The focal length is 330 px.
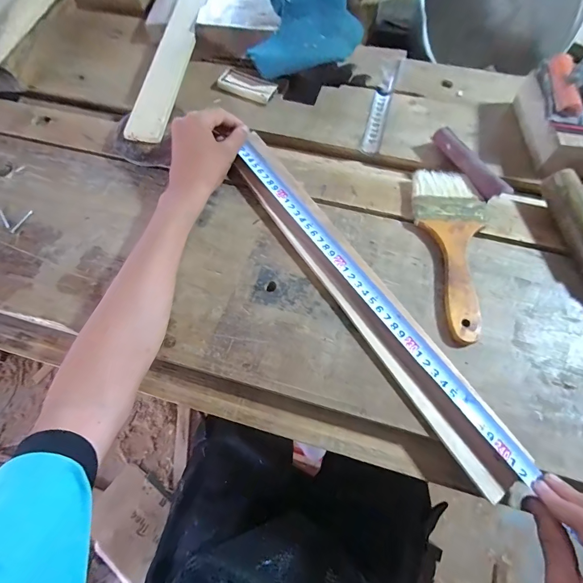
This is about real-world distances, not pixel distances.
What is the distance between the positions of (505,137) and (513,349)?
10.48 inches

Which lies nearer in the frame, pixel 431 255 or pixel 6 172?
pixel 431 255

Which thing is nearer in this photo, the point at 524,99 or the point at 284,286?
the point at 284,286

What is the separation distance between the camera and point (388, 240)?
0.343m

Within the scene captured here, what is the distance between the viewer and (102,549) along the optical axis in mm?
928

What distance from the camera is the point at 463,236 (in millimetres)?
330

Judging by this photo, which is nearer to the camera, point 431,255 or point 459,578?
point 431,255

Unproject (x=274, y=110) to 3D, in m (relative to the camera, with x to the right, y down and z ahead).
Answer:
(-0.022, -0.230, 0.424)

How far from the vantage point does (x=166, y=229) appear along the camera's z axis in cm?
30.5

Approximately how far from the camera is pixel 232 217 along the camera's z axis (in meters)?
0.354

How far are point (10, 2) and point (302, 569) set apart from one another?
2.408 feet

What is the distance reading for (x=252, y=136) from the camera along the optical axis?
39.1cm

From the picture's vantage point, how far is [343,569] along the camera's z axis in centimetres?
35.2

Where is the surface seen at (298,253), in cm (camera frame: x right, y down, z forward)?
(0.7, -3.8, 33.3)

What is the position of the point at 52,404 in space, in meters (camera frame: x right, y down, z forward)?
(-0.166, 0.079, 0.232)

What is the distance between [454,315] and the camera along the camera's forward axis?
29.5cm

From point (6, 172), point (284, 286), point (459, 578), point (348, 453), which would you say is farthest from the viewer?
point (459, 578)

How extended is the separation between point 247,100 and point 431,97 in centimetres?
24.1

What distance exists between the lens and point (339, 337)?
0.986 feet

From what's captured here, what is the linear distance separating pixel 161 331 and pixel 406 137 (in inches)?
13.82

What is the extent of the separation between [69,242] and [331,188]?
0.283m

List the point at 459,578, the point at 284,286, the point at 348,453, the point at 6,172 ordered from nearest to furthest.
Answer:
1. the point at 348,453
2. the point at 284,286
3. the point at 6,172
4. the point at 459,578

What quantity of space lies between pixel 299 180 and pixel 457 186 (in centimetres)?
16.8
